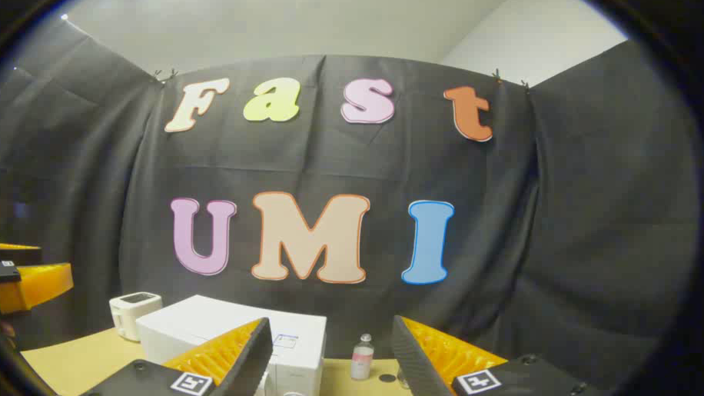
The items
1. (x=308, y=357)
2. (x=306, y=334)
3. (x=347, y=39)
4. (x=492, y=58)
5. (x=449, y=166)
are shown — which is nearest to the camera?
(x=308, y=357)

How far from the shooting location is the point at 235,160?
804 mm

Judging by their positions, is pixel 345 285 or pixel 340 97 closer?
pixel 345 285

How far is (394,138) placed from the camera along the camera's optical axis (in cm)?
84.3

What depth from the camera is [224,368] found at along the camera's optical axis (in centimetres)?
7.1

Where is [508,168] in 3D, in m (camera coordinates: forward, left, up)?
(0.824, -0.614, 0.145)

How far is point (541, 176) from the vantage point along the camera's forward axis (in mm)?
775

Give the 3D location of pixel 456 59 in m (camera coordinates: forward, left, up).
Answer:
(1.612, -0.878, 1.312)

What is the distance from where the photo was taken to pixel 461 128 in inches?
33.46

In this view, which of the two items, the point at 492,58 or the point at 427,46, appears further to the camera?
the point at 427,46

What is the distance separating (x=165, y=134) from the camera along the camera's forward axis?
0.808m

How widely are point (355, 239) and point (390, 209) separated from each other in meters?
0.159

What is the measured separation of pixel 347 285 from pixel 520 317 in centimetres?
72.6

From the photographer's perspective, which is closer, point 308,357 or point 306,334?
point 308,357

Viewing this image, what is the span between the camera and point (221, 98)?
33.22 inches

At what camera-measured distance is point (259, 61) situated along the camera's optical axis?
888 mm

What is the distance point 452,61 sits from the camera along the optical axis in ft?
5.480

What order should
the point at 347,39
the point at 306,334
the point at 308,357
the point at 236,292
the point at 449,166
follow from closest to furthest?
the point at 308,357 → the point at 306,334 → the point at 236,292 → the point at 449,166 → the point at 347,39

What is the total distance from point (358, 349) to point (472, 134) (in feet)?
3.080

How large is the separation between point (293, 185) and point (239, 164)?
221 mm

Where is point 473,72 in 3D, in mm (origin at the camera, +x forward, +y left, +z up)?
(907, -567, 667)

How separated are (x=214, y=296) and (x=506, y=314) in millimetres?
1161

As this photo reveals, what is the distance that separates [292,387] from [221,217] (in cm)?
64.9
